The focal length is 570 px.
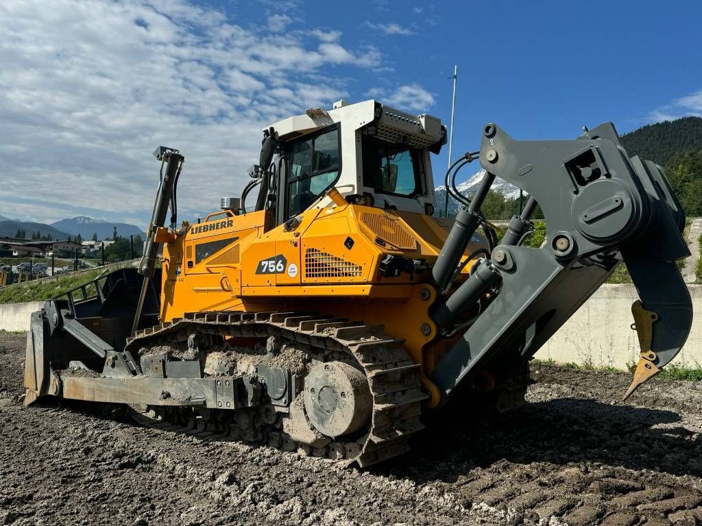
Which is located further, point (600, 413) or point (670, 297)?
point (600, 413)

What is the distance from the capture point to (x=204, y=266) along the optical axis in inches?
254

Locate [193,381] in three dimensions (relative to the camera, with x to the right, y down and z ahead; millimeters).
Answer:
(-1567, 1185, 5672)

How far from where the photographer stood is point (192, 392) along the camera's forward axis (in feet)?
18.7

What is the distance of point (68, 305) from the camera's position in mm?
7738

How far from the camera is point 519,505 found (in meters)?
3.96

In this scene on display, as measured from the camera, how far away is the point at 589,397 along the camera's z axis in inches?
302

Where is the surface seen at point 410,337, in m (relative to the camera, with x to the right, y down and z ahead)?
(0.51, 0.65, 4.93)

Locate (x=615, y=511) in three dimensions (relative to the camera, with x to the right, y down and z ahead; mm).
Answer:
(1780, 1669, 3824)

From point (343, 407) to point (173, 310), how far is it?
10.9ft

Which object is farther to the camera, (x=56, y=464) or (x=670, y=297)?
(x=56, y=464)

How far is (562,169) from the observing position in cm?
400

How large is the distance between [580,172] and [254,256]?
9.94ft

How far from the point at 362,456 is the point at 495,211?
9262 millimetres

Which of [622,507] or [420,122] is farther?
[420,122]

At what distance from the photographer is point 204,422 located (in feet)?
19.9

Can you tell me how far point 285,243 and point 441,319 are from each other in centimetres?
158

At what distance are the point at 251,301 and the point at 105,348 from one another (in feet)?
7.49

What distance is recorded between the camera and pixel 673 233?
3.71 m

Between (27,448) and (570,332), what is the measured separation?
8.17m

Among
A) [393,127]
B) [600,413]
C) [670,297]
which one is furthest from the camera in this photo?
[600,413]

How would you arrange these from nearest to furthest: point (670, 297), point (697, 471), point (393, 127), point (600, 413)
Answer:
point (670, 297), point (697, 471), point (393, 127), point (600, 413)

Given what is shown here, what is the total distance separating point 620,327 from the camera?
9.30m
